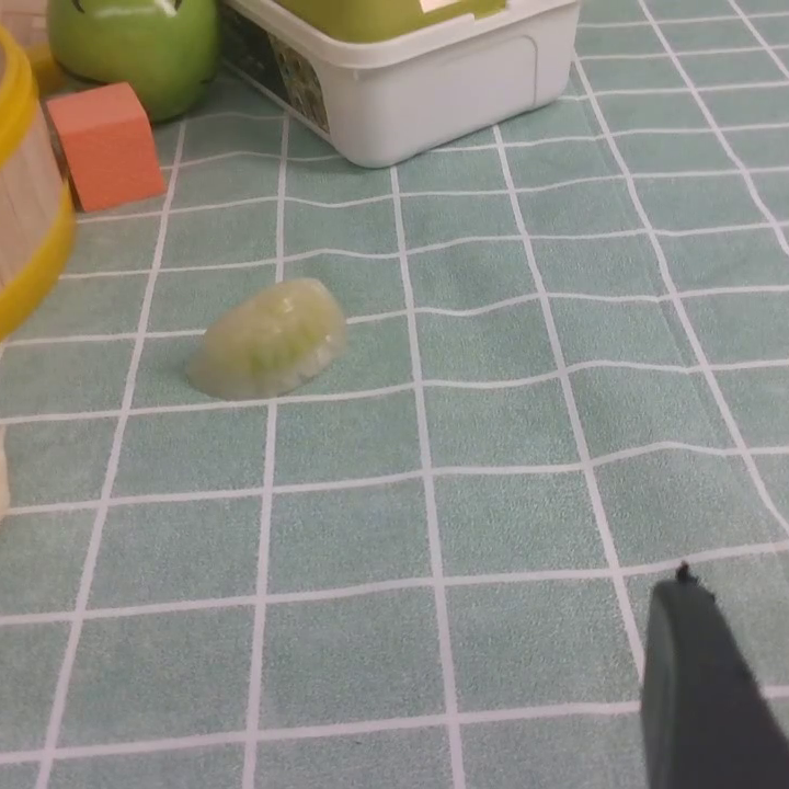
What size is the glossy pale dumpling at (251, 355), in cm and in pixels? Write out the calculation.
True size ≈ 5.4 cm
Edge pixels: (197, 388), (338, 304)
Apparent size = √((338 - 197)² + (388 - 304)²) = 164 px
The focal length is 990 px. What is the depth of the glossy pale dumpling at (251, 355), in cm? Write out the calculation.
Distance = focal length × true size / apparent size = 990 × 5.4 / 164 = 32.6 cm
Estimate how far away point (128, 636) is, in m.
0.26
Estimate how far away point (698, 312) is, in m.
0.34
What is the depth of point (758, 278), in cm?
35.4
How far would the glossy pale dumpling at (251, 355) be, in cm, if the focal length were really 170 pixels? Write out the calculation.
Distance = focal length × true size / apparent size = 170 × 5.4 / 164 = 5.6 cm
